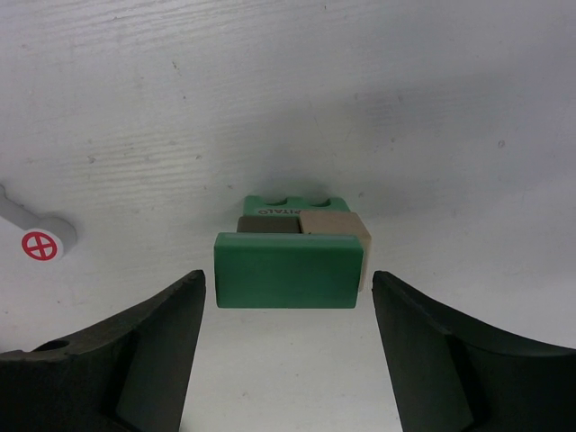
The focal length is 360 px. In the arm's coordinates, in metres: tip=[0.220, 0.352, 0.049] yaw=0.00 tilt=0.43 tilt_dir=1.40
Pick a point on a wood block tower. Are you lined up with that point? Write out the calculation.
Wood block tower: at (290, 261)
Where the gripper would land: (291, 264)
Offset right in the image: about -0.001 m
Offset up in the image: about 0.005 m
Image right, in the arm's axes = (cos(yaw), sin(yaw)) = (cos(0.00), sin(0.00)) = (1.000, 0.000)
Image up, in the arm's axes = (-sin(yaw), cos(yaw)) = (0.000, 1.000)
Move = offset right * image right + offset up * image up = -0.001 * (1.000, 0.000) + 0.005 * (0.000, 1.000) = (-0.001, 0.005) m
Target = tip + move = (0.220, 0.352) + (-0.001, 0.005) = (0.219, 0.357) m
Distance to move = sqrt((-0.001)^2 + 0.005^2) = 0.005 m
Lined up (within 0.02 m)? 0.005 < 0.02, so yes
